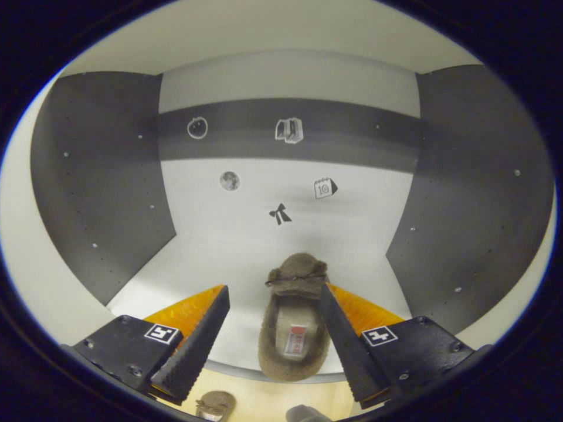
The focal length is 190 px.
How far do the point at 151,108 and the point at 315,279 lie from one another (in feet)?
1.411

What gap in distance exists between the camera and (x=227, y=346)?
0.569 ft

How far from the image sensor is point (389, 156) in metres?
0.285

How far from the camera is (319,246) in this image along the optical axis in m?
0.386

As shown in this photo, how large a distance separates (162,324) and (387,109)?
0.414 metres

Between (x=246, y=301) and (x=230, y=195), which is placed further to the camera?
(x=230, y=195)

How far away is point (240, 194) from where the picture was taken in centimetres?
35.2

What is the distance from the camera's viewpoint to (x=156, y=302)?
0.220 m

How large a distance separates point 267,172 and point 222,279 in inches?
9.04

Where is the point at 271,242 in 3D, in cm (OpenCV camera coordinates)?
(-2.2, 7.7, 39.5)

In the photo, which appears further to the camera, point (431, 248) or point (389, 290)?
point (389, 290)

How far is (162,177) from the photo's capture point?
0.336 meters

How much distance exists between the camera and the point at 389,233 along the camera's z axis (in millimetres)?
348

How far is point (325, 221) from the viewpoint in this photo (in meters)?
0.359

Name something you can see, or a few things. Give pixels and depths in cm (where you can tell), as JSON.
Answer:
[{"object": "slipper", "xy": [295, 316]}, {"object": "shelf", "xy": [227, 275], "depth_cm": 30.8}]

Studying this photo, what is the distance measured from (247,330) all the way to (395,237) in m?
0.332

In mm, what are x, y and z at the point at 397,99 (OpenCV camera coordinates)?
(211, -229, 228)

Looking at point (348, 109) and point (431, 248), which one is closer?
point (431, 248)
